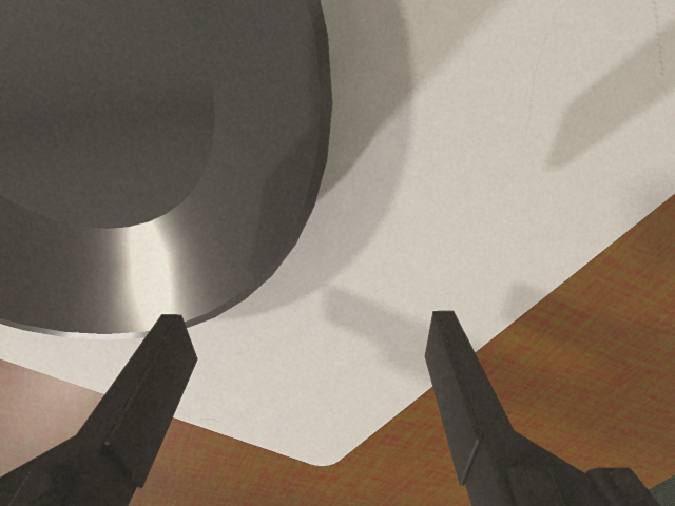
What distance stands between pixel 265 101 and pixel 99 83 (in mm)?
52

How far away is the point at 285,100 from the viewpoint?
92mm

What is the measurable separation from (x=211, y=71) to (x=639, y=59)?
132 mm

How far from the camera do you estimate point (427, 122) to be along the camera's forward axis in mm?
113

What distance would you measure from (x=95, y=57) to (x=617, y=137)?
0.556 ft

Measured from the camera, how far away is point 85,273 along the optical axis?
0.415 ft

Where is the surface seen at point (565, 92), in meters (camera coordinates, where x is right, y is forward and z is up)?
(0.074, 0.109, 0.052)

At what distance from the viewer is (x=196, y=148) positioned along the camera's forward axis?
0.112m

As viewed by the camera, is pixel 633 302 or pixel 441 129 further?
pixel 633 302

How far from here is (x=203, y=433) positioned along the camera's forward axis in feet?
0.662

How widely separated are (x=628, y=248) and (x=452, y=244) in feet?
0.244

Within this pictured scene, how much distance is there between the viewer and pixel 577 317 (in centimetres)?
16.0

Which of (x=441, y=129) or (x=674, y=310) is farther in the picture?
(x=674, y=310)

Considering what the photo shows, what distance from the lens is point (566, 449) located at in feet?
0.720

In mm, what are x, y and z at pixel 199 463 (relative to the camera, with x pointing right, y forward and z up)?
(-89, 218, -137)

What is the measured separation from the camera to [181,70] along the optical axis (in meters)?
0.100

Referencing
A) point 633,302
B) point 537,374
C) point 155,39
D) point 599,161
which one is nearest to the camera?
point 155,39
